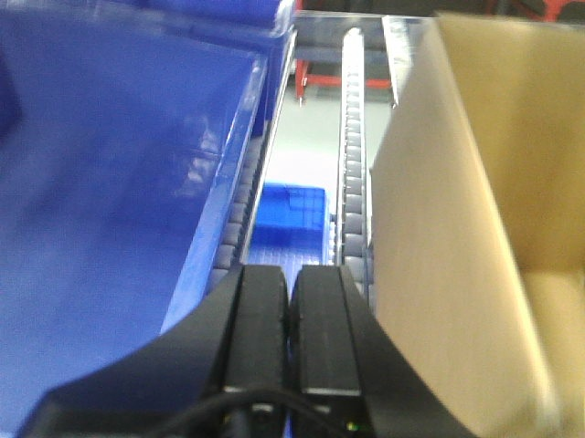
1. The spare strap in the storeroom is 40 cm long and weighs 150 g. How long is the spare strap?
The spare strap is 40 cm long.
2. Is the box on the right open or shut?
Open
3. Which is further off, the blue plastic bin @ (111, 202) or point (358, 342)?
The blue plastic bin @ (111, 202)
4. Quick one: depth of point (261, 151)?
Approximately 0.602 m
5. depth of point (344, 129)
Approximately 0.732 m
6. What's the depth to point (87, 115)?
Approximately 0.611 m
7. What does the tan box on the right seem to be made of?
It seems to be made of cardboard.
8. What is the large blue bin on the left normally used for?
It is used for holding and carrying items.
